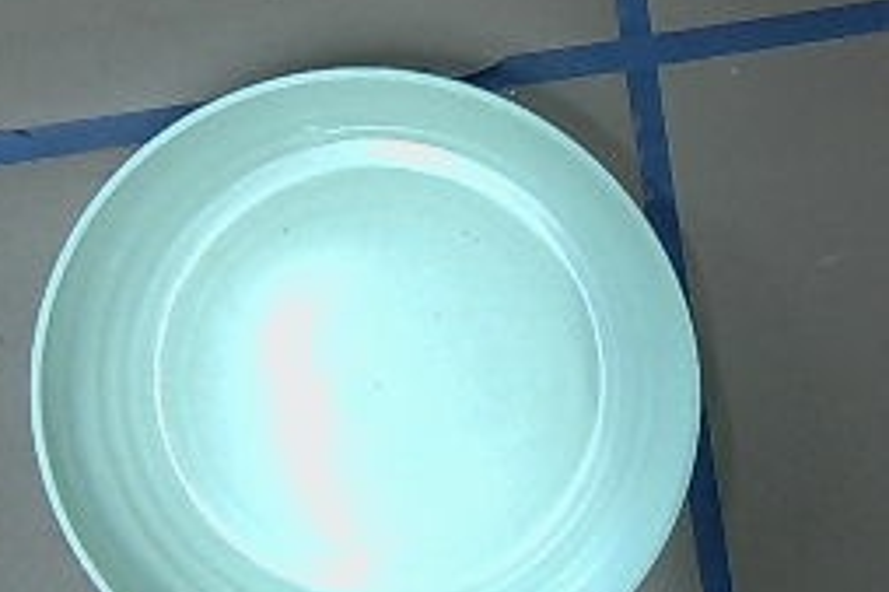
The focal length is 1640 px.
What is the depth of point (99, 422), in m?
0.49
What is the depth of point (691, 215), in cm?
50.9
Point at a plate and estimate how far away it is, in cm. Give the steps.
Position in the image: (372, 376)
Endpoints: (54, 267), (677, 510)
Apparent span = √((677 − 54)² + (510 − 267)²) = 669 px
Physical span ≈ 19.7 cm
Distance = focal length × physical span / apparent span = 1640 × 19.7 / 669 = 48.3 cm
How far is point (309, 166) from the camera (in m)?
0.49
